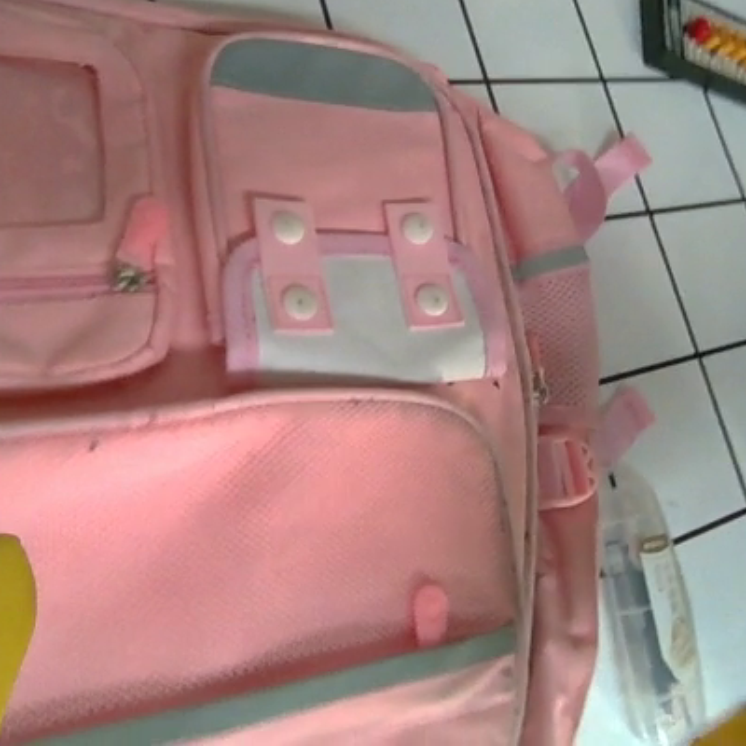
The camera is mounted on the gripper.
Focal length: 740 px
> Rotate the picture 270 degrees clockwise. Does the pink strap buckle @ <288, 243> end up below or above the smooth grey strip @ <549, 262>?
below
> Which side of the smooth grey strip @ <549, 262> would I tap, right or left as seen in the image, to move it closer to the pink strap buckle @ <288, 243>?
right
> Is the part of the backpack @ <196, 303> lost if only the left half of the frame is kept?
no
